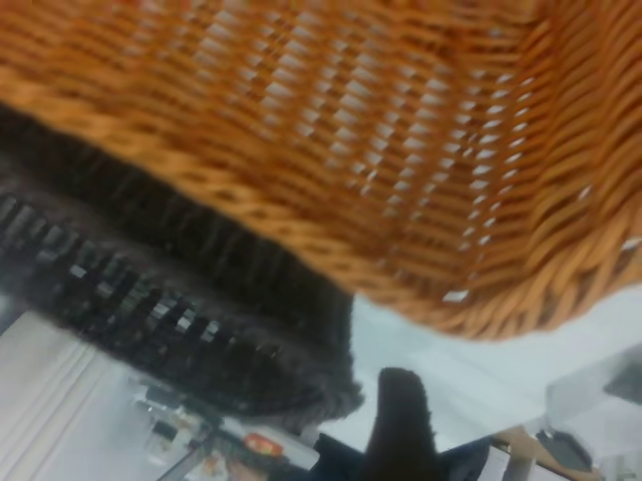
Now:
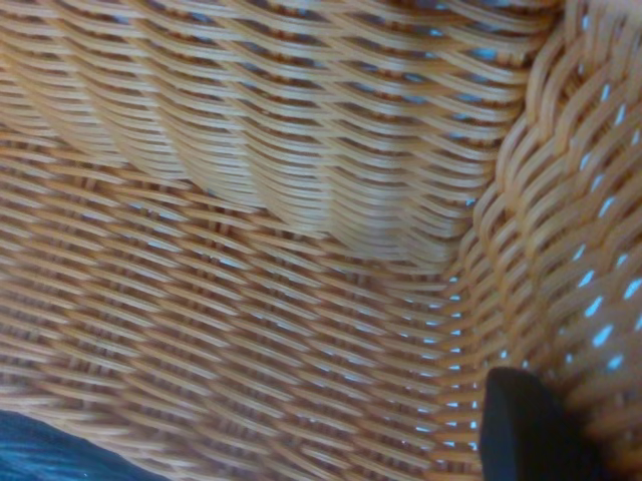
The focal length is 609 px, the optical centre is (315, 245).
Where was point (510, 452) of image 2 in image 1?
on the gripper
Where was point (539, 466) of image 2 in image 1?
on the gripper
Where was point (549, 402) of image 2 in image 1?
on the gripper
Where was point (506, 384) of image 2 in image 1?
on the gripper
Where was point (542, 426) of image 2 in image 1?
on the gripper
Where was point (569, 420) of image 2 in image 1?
on the gripper
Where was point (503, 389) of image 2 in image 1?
on the gripper
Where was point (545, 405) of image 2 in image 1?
on the gripper
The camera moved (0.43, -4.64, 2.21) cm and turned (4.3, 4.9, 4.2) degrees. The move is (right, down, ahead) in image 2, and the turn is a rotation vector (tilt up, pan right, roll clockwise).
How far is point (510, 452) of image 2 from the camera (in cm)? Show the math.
In image 1: it moves with the camera, so can't triangulate
Depth ≈ 9.6 cm
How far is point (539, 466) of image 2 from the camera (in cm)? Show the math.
In image 1: it moves with the camera, so can't triangulate
Depth ≈ 8.7 cm
